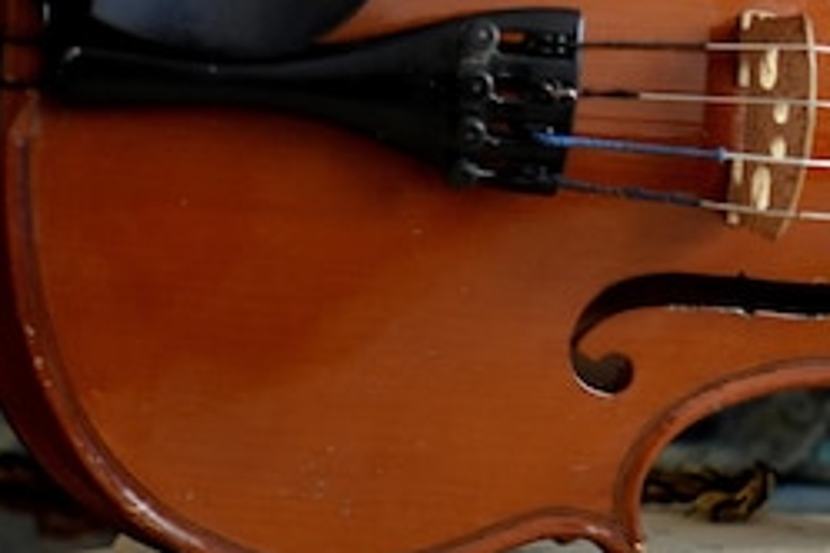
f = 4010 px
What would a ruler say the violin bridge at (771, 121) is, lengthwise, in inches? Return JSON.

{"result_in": 1.7}

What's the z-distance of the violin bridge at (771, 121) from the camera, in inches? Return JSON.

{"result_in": 31.2}

